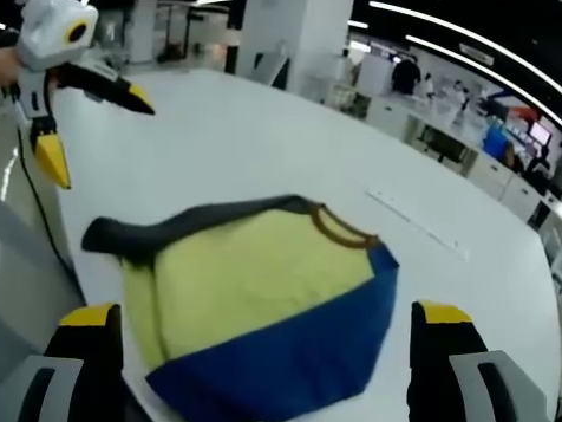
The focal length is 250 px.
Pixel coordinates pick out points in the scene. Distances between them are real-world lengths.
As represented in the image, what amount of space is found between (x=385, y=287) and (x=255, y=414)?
25.5 cm

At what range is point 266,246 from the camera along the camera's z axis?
0.371 m

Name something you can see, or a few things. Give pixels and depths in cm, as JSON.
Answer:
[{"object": "white pillar", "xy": [287, 12], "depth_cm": 228.0}, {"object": "garment", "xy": [246, 290], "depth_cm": 30.2}]

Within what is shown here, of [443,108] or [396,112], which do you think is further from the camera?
[396,112]

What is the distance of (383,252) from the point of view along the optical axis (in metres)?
0.402

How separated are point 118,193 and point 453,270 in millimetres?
664

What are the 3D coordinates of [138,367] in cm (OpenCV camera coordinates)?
(-14.3, 16.5, 19.3)

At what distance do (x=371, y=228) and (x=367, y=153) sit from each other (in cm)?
40.9

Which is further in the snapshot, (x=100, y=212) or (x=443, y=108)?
(x=443, y=108)

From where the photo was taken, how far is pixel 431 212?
569 millimetres

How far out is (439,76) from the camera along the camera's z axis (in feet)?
18.616

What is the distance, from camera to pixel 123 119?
0.665m

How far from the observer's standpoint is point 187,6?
203.32 inches

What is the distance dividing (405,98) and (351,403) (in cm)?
337.1

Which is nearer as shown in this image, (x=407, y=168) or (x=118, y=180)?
(x=118, y=180)

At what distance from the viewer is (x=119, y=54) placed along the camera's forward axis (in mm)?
4555

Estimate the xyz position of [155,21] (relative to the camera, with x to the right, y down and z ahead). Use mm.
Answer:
(-3472, -5320, 4917)

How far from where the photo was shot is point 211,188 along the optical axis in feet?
1.522
